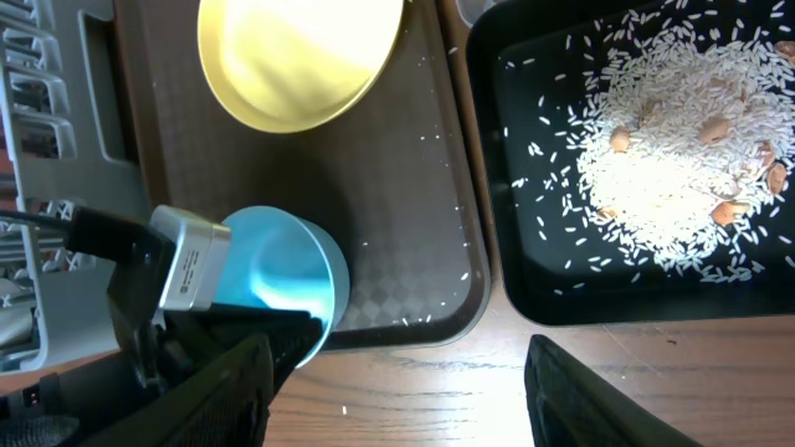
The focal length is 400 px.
how far away is the black tray at <519, 31> from the camera in this shot
Answer:
About 250 millimeters
if the hand moves 90 millimeters straight ahead, does it still fall short of the blue bowl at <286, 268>
(yes/no)
Answer:
Yes
Do you know how far the fingertips are from the brown tray at <368, 179>?
Answer:
About 219 millimeters
Left or right: where is the blue bowl relative to the jaws?
Answer:
Left
Looking through the gripper camera, what's the vertical distance between the gripper's aim line and the black tray at <519, 31>?
Answer:
75 millimeters up
